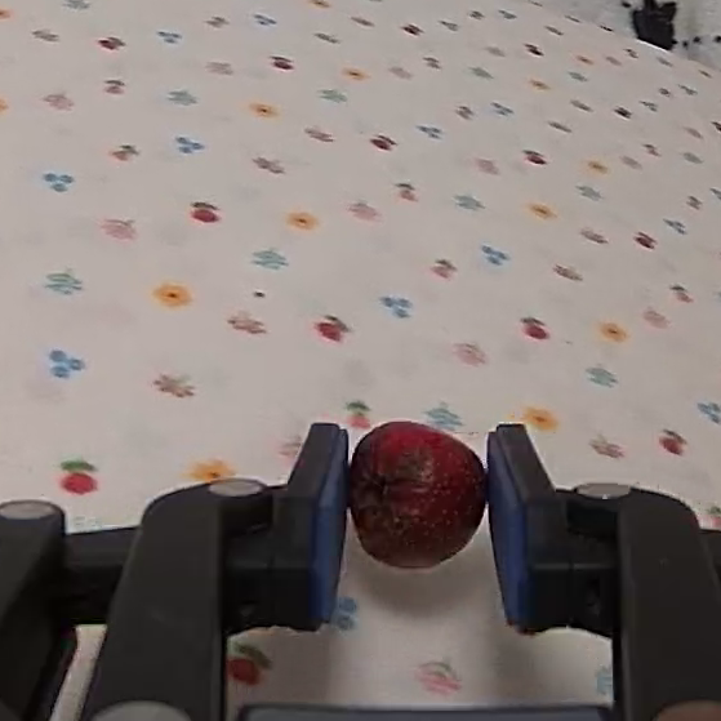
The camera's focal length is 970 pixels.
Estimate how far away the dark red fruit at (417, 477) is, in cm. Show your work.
Real span ≈ 2.3 cm
Edges: (417, 423), (417, 568)
Apparent span = 568 - 423 = 145 px
Depth = focal length × real span / apparent span = 970 × 2.3 / 145 = 15.4 cm
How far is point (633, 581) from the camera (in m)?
0.08
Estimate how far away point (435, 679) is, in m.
0.16
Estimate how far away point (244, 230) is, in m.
0.24
